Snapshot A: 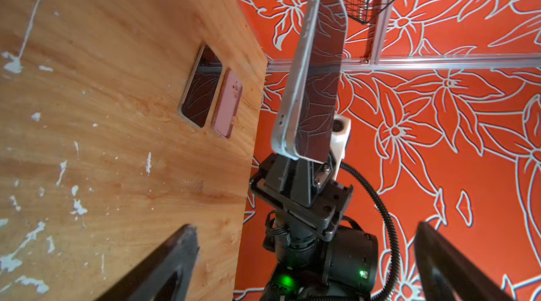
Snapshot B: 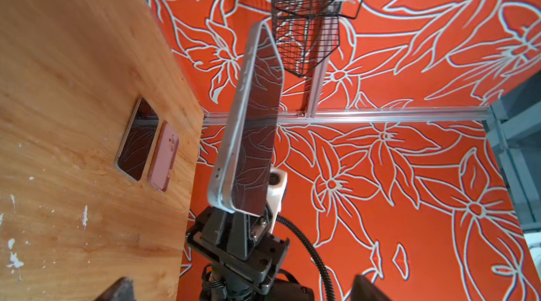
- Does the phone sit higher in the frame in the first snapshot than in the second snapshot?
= yes
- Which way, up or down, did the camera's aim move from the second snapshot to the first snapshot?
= down
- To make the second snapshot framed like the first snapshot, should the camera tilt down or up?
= down
